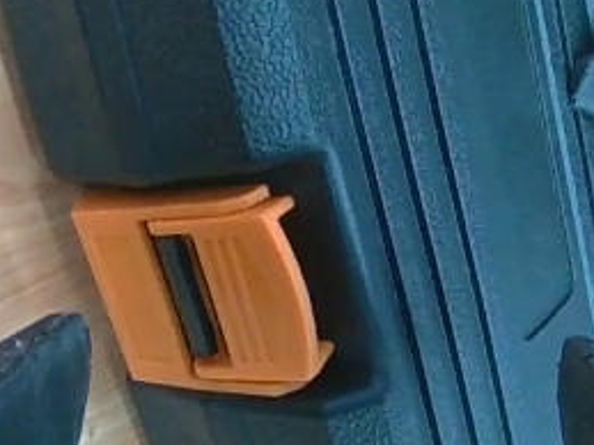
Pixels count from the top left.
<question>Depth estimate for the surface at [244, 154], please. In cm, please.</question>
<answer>13.7</answer>
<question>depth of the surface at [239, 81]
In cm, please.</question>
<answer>13.5</answer>
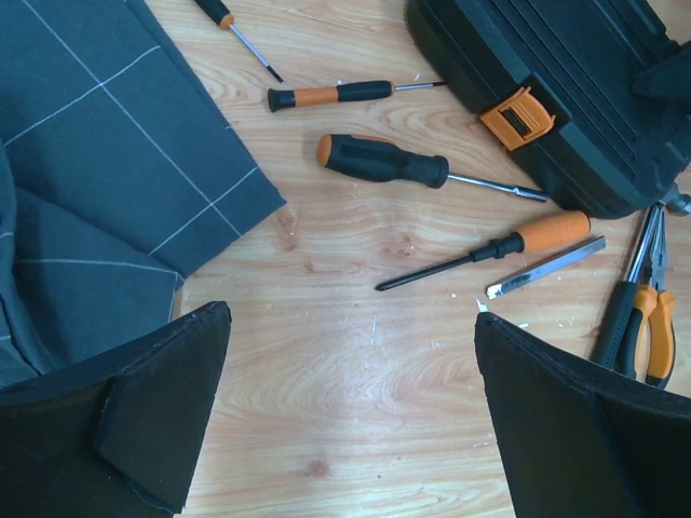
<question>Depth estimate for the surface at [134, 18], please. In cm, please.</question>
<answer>26.3</answer>
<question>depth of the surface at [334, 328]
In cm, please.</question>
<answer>30.2</answer>
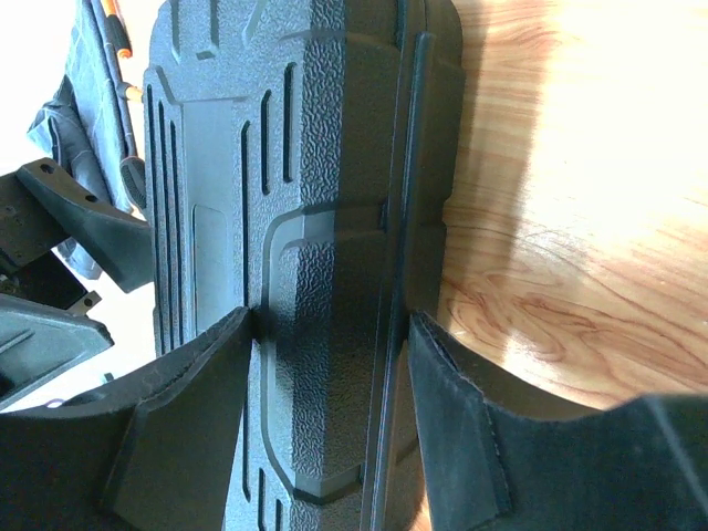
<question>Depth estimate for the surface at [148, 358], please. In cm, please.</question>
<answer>48.1</answer>
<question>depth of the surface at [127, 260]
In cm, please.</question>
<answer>27.5</answer>
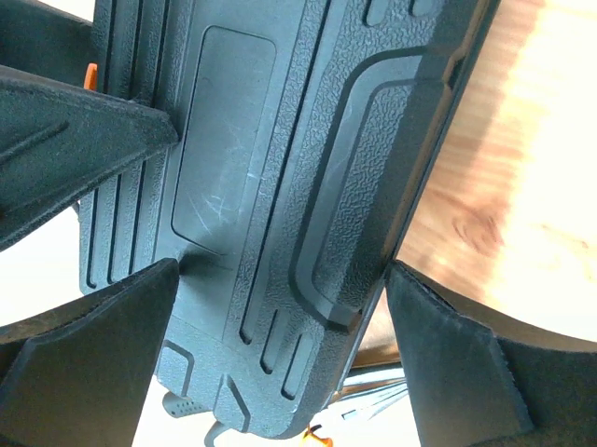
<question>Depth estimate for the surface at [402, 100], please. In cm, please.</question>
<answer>10.5</answer>
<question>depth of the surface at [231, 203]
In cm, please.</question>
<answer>13.4</answer>
